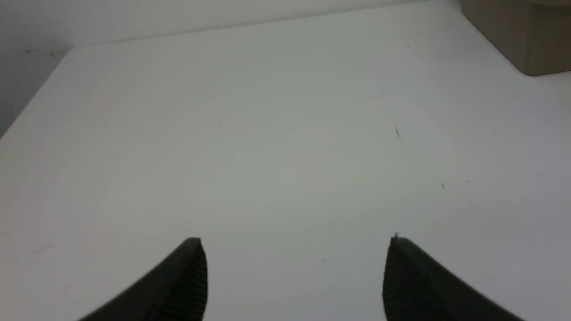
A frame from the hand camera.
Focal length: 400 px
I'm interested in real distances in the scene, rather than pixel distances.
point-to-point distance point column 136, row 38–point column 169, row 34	4.8 cm
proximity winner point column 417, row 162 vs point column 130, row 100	point column 417, row 162
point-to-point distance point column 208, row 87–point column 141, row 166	13.0 cm
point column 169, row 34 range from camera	55.9 cm
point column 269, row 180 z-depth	32.9 cm
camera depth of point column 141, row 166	36.1 cm
